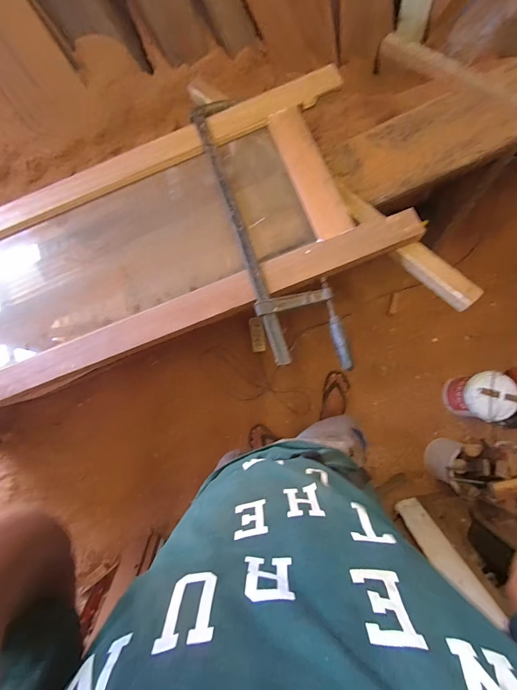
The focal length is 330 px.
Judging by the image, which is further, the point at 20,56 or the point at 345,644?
the point at 20,56

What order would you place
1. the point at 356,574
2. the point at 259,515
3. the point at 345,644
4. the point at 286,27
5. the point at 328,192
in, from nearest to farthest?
the point at 345,644
the point at 356,574
the point at 259,515
the point at 328,192
the point at 286,27

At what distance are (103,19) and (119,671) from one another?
4.939 ft

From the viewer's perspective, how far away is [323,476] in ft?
1.432

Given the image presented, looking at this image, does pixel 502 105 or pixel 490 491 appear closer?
pixel 502 105

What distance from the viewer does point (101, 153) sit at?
1.069 m

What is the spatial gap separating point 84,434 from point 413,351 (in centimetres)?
155.1

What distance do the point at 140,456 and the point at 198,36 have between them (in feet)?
5.196

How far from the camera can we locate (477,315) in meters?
1.497

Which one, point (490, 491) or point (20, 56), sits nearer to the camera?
point (20, 56)

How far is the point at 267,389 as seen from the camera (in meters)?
1.500

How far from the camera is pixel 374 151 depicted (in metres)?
0.825

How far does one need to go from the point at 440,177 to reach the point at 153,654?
96.4 cm

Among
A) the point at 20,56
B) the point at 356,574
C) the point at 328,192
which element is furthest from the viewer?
the point at 20,56

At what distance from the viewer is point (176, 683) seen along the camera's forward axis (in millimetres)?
188

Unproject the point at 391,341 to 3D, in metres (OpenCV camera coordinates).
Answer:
(0.594, -0.016, 1.456)

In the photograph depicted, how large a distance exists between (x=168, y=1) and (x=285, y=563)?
1.391 m

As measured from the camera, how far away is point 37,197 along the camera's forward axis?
84.8 centimetres

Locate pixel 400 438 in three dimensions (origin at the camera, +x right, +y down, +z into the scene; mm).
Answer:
(619, 407, 1415)

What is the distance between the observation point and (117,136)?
41.82 inches

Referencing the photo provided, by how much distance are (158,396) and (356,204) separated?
47.34 inches

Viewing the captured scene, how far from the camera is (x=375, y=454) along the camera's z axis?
1374 mm

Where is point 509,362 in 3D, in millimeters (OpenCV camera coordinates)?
(1113, 77, 1446)
